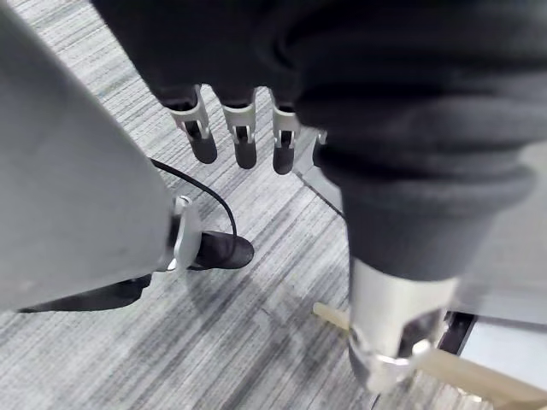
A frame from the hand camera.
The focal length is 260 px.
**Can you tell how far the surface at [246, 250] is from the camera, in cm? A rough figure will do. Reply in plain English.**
Its depth is about 50 cm.

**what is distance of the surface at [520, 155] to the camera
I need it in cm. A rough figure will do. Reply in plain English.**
Estimated at 5 cm.

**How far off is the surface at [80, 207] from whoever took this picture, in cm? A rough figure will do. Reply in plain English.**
Maybe 12 cm.

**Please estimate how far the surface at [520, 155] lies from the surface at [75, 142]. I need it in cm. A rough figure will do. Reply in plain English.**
It's about 14 cm.

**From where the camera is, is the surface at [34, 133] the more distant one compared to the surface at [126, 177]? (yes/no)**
no

